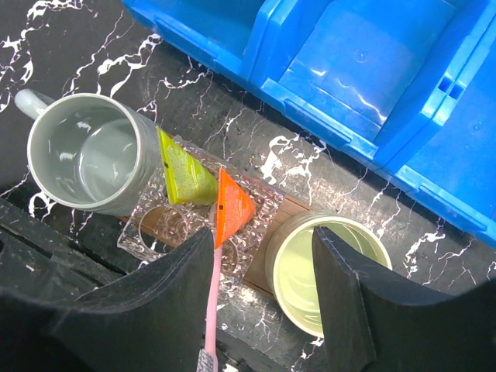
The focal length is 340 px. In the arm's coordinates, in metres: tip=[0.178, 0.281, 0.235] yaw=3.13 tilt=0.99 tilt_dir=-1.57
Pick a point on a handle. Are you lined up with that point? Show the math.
Handle: pixel (31, 101)
Spot straight below the gripper: (259, 228)
Offset right in the image ≈ -0.182 m
Offset up in the image ≈ 0.104 m
Image right, in the arm's axes = (cos(yaw), sin(yaw)) = (cos(3.13), sin(3.13)) = (-1.000, 0.012)
Image up, in the arm's axes = (-sin(yaw), cos(yaw)) = (-0.012, -1.000)
Move = offset right × image right + offset up × image up = -0.182 × (-1.000, 0.012) + 0.104 × (-0.012, -1.000) = (0.181, -0.106) m
Goal = tip + move = (0.178, 0.281) + (0.181, -0.106) = (0.359, 0.175) m
Distance to move = √(0.181² + (-0.106)²) = 0.210 m
Lined up (within 0.02 m)? 0.210 ≥ 0.02, so no
